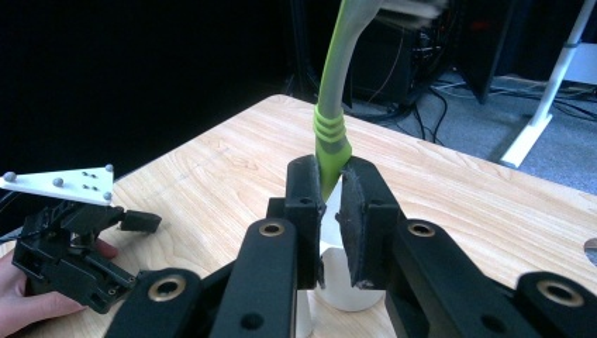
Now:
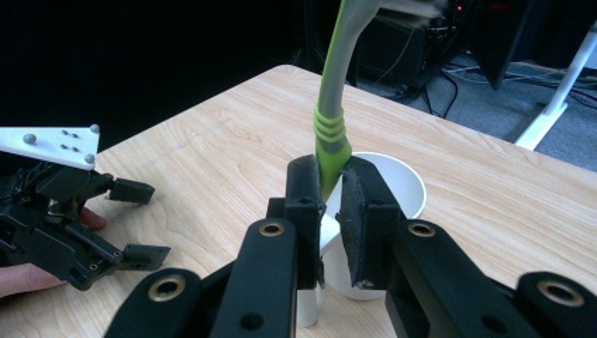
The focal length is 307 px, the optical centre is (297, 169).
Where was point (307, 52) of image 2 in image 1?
[300, 77]
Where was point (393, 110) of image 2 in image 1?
[378, 134]
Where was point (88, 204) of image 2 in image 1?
[101, 235]
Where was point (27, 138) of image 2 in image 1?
[56, 182]
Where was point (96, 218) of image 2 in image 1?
[109, 248]
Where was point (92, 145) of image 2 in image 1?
[108, 184]
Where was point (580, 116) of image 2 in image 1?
[565, 125]
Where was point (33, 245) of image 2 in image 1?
[58, 275]
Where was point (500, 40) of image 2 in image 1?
[482, 57]
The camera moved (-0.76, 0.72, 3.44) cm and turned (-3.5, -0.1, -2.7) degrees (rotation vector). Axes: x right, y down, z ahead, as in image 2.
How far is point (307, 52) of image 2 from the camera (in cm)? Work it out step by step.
Same point in image 1: (300, 77)
Lens distortion: small
Without the rotation = (300, 77) rotated by (3.5, 0.1, 2.7) degrees = (305, 56)
Parallax in y = 56 - 52 = 4 px, too small to triangulate
Estimated depth ~ 145.7 cm
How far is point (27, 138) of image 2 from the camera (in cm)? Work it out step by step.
Same point in image 1: (56, 182)
Lens distortion: small
Without the rotation = (56, 182) rotated by (3.5, 0.1, 2.7) degrees = (57, 152)
Parallax in x = 57 - 27 = 30 px
Pixels from centre = 57 - 297 = -240 px
Depth = (focal length * move right - pixels from centre * move ahead) / parallax = (307 * (-0.76) - (-240) * 3.44) / 30 = (-233.32 - (-825.6)) / 30 = 592.28 / 30 = 19.7 cm
